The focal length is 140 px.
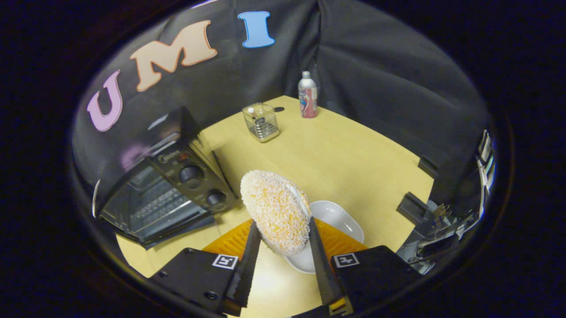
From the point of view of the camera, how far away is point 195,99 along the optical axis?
45.7cm

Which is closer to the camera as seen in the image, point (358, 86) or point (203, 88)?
point (203, 88)

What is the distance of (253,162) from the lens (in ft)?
1.177

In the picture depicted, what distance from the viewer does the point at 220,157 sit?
38.7 cm

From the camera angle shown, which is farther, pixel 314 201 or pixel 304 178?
pixel 304 178

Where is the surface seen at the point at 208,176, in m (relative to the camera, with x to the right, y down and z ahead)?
(-0.114, 0.020, 0.192)

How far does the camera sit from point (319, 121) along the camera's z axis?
18.87 inches

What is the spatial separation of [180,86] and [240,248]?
0.647 m

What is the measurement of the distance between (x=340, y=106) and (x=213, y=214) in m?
0.898

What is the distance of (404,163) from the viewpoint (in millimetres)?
314

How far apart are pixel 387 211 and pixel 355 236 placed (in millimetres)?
99

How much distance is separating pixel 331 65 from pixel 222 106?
0.654 m

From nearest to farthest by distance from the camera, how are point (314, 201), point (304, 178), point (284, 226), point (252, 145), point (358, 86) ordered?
point (284, 226) → point (314, 201) → point (304, 178) → point (252, 145) → point (358, 86)

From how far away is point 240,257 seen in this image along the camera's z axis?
0.236ft

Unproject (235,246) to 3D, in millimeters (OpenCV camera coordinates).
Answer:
(-38, 69, 85)

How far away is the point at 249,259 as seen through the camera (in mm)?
75

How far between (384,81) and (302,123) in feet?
1.656

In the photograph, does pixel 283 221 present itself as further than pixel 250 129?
No

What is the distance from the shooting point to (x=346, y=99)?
28.18 inches

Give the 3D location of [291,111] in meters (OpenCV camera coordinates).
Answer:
(0.019, -0.244, 0.548)

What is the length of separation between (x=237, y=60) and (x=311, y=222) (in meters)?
0.698

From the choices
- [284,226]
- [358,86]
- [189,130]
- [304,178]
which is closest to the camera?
[284,226]

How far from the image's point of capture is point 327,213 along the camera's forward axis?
24.1 centimetres
